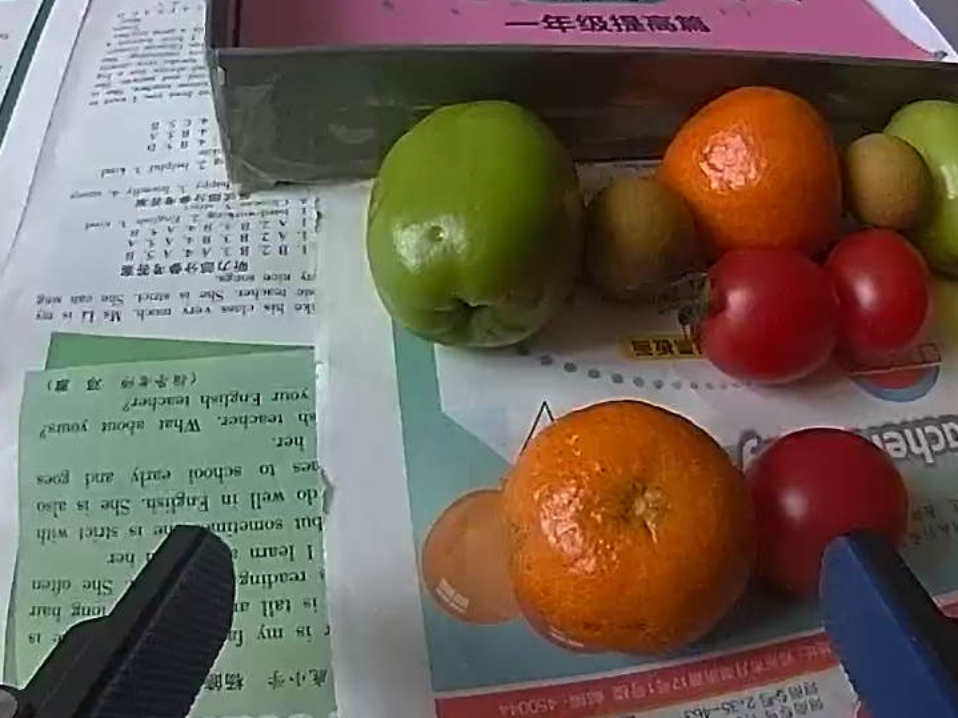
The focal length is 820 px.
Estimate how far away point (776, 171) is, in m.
0.169
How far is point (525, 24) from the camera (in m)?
0.223
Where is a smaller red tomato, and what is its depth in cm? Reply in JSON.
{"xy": [881, 281], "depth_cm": 16.8}
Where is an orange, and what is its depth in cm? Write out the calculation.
Pixel: (629, 516)
Edge pixels: (614, 401), (644, 653)
Apparent size = sqrt((644 - 614)**2 + (653 - 401)**2) = 254 px
Real size ~ 4.0 cm
Depth = focal length * real size / apparent size = 820 * 4.0 / 254 = 12.9 cm
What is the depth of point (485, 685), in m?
0.129
